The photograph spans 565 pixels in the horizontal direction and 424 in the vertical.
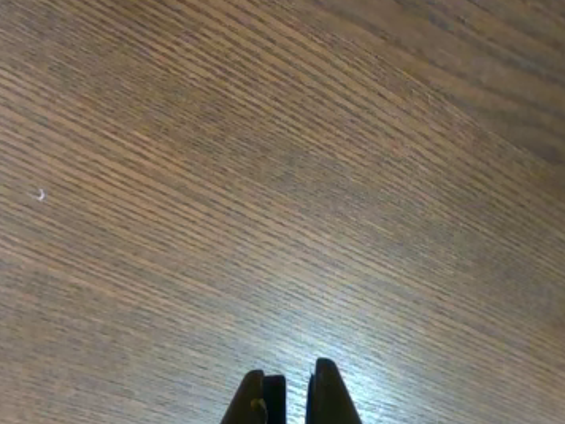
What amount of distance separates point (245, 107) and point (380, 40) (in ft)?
0.141

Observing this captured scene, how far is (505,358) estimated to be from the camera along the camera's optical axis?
19.3 centimetres

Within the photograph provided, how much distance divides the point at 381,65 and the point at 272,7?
0.117 ft

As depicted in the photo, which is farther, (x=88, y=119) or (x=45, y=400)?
(x=45, y=400)

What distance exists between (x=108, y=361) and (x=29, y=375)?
25 mm

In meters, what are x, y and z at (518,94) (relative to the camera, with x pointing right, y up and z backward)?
(0.073, 0.036, -0.160)

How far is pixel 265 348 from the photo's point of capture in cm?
17.4

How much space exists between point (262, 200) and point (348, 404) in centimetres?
8.6

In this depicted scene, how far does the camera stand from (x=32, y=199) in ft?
0.475

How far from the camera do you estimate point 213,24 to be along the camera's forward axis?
138mm

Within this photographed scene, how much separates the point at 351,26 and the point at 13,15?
0.291 ft

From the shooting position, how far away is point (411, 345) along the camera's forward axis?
184mm

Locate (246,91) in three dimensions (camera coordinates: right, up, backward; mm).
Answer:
(-10, 34, -145)

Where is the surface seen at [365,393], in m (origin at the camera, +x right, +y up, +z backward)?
(0.030, -0.066, -0.187)

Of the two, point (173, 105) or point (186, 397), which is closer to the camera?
point (173, 105)

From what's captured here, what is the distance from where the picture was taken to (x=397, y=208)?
0.166m

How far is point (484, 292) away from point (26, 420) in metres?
0.162

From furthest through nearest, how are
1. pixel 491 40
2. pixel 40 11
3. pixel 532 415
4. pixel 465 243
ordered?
pixel 532 415 > pixel 465 243 > pixel 491 40 > pixel 40 11

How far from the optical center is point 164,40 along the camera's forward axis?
137 millimetres

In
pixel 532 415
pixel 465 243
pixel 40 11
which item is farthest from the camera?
pixel 532 415

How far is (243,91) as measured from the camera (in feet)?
0.476

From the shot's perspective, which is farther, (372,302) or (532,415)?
(532,415)

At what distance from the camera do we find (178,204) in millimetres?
153
